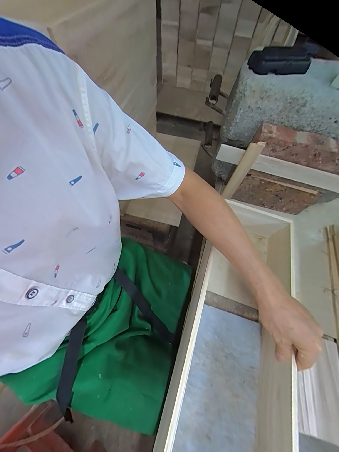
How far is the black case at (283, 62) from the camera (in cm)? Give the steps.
Edges: (247, 61), (311, 60)
True span: about 11.9 cm
Span in pixels = sqrt((311 - 247)^2 + (61 - 60)^2) = 64 px
Focal length: about 170 px
Distance from the camera = focal length * true span / span in pixels = 170 * 11.9 / 64 = 31.6 cm
